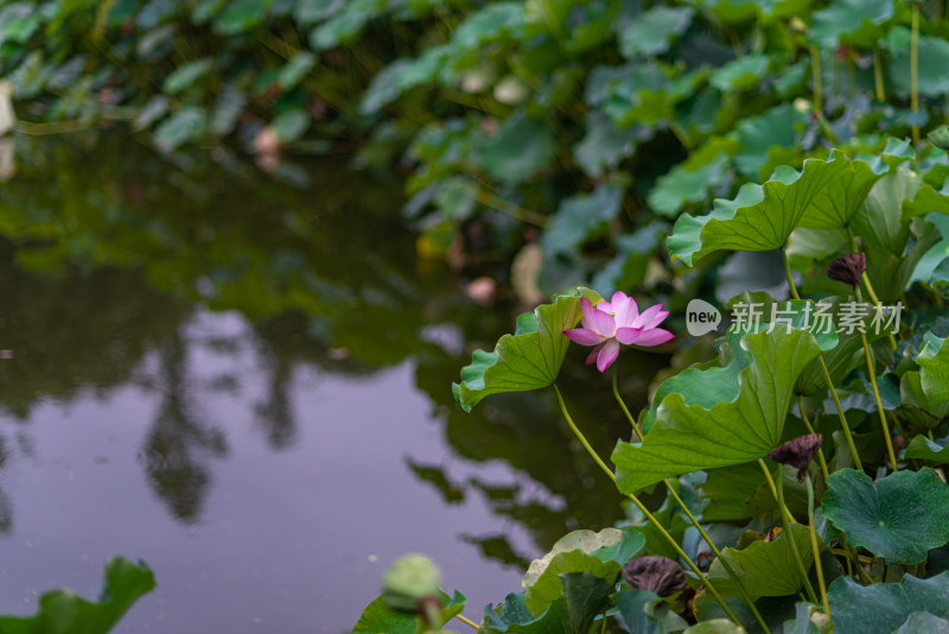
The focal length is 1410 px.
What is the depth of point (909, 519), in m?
2.363
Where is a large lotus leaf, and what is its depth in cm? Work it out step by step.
Location: (721, 413)
Endpoints: (619, 487), (816, 342)
Span in pixels = sqrt((816 - 619)^2 + (487 - 342)^2) = 245 px
True span: about 38.9 cm
Depth = focal length * true span / span in pixels = 1410 * 38.9 / 245 = 223.9 cm
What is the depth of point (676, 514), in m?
3.036
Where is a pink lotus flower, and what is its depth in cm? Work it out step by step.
Location: (618, 328)
Endpoints: (567, 337), (668, 315)
Span in pixels = sqrt((668 - 567)^2 + (337 - 315)^2) = 103 px
True span: about 17.7 cm
Depth = focal length * true span / span in pixels = 1410 * 17.7 / 103 = 242.3 cm
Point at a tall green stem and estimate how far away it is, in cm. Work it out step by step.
Location: (644, 509)
Endpoints: (552, 386), (739, 623)
Span in pixels = sqrt((739 - 552)^2 + (623 - 386)^2) = 302 px
True span: about 52.1 cm
Depth = focal length * true span / span in pixels = 1410 * 52.1 / 302 = 243.2 cm
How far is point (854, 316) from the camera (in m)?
2.637
